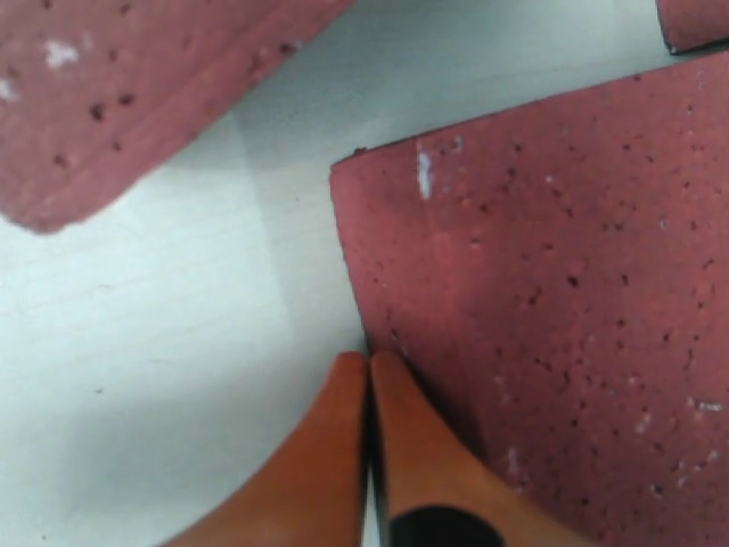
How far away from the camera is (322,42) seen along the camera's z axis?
0.128m

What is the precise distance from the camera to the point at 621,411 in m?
0.100

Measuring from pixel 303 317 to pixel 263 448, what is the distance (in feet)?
0.101

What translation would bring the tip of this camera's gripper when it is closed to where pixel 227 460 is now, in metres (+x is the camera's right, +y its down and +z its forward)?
(-0.032, 0.015, 0.006)

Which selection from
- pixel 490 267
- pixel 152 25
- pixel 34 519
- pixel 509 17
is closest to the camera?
pixel 152 25

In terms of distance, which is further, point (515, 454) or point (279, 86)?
point (279, 86)

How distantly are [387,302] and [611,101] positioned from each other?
54mm

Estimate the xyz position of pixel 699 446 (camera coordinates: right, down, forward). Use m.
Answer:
(0.063, 0.037, 0.106)

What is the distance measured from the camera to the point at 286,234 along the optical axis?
0.127 m

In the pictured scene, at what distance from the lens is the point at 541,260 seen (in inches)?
3.64

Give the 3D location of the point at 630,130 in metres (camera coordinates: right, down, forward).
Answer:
(0.046, -0.020, 0.096)

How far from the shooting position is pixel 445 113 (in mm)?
140

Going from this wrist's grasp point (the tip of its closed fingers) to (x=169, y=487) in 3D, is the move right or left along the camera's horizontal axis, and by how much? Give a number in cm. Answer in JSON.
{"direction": "left", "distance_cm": 4.3}

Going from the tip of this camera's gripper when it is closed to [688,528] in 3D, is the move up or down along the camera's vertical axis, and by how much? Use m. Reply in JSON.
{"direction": "down", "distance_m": 0.021}

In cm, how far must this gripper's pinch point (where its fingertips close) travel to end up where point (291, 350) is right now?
2.2

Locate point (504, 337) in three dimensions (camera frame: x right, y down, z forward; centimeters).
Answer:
(2.3, 1.5, 9.2)

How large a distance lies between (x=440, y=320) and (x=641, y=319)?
37mm

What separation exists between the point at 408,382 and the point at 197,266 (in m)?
0.052

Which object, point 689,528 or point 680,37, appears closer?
point 689,528

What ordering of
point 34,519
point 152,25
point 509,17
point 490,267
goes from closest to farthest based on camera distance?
point 152,25 → point 490,267 → point 34,519 → point 509,17

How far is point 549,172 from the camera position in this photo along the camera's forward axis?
0.301 ft

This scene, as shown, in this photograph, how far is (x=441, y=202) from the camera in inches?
3.44

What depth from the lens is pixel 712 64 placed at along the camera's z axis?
101mm

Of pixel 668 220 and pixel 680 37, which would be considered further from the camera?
pixel 680 37

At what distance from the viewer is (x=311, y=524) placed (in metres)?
0.061

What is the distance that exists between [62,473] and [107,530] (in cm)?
1.6
